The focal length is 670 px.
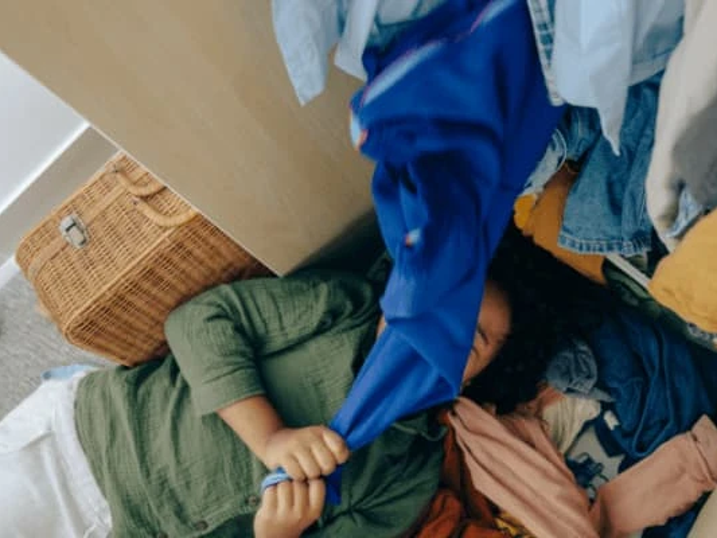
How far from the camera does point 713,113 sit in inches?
13.9

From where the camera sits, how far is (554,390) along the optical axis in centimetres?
107

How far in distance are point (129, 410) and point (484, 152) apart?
0.70 m

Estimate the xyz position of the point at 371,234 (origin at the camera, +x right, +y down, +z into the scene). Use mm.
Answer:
(23, -57, 1114)

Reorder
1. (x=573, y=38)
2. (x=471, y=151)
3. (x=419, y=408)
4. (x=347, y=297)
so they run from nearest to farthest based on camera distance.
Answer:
(x=573, y=38) < (x=471, y=151) < (x=419, y=408) < (x=347, y=297)

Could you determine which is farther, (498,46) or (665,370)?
(665,370)

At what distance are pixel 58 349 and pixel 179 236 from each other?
0.61 m

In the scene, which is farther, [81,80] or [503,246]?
[503,246]

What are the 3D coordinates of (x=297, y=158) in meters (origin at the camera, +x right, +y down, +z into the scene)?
(-0.08, -0.14, 0.85)

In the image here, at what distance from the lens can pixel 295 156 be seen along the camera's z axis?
2.76 ft

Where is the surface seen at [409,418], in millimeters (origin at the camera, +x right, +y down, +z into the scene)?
(75, 220, 979)

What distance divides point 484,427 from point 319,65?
26.3 inches

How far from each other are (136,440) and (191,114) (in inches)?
20.7

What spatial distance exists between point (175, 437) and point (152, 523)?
134 mm

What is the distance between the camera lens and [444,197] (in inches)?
22.7

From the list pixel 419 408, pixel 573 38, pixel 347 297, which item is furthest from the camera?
pixel 347 297

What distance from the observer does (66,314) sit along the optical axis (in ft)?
3.27

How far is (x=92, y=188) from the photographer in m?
1.06

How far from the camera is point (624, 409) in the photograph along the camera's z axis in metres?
1.01

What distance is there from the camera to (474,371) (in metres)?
0.93

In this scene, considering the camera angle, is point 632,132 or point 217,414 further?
point 217,414

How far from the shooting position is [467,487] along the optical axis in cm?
111

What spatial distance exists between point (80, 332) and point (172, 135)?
420 mm
